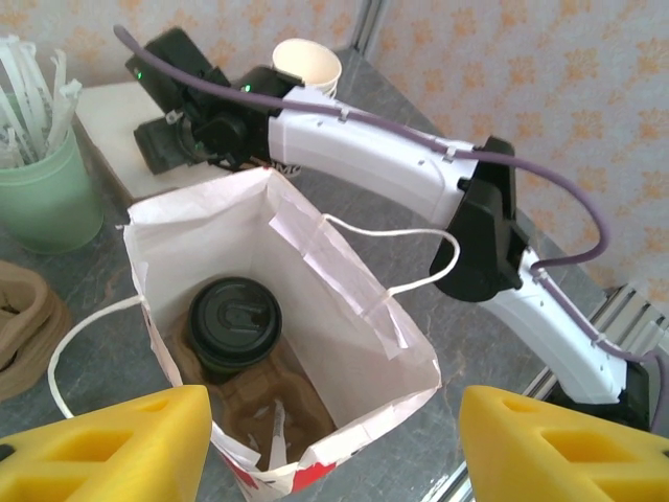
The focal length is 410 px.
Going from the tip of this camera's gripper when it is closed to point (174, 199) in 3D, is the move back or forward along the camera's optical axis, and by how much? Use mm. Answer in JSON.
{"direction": "forward", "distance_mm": 198}

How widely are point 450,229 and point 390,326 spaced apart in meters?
0.097

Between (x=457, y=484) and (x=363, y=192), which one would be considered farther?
(x=363, y=192)

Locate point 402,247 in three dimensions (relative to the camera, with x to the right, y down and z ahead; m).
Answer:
(0.116, -0.007, 0.647)

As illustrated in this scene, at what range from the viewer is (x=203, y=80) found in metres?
0.392

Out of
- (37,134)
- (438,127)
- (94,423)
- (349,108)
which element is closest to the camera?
(94,423)

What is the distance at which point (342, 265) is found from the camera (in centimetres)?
31.3

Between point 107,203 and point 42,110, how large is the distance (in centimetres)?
15.9

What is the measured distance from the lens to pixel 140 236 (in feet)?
0.946

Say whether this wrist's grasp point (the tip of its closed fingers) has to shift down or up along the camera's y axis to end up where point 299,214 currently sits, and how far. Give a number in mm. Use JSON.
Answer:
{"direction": "up", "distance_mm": 64}

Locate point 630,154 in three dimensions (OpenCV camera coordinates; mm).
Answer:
(470, -152, 635)

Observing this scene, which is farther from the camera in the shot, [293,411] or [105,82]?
[105,82]

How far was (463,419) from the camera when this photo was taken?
9.3 cm

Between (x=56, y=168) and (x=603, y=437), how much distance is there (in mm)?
488

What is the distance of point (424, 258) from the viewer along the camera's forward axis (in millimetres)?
646

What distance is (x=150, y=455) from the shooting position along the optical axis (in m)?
0.065

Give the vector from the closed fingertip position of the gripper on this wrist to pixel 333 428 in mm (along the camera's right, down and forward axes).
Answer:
(4, 156, 349)

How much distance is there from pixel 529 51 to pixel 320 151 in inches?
20.60

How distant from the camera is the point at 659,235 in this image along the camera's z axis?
0.654 metres

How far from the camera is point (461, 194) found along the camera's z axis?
0.323 metres

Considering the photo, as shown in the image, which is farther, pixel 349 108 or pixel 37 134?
pixel 37 134

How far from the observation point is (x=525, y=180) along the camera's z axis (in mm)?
790

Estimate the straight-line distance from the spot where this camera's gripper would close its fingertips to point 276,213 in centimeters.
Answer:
26.2

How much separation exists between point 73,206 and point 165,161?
116 millimetres

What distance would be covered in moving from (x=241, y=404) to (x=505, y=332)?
1.311 feet

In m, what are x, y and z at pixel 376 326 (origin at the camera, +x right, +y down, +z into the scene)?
(0.037, 0.058, 0.317)

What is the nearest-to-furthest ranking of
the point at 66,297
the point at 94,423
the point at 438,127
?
the point at 94,423
the point at 66,297
the point at 438,127
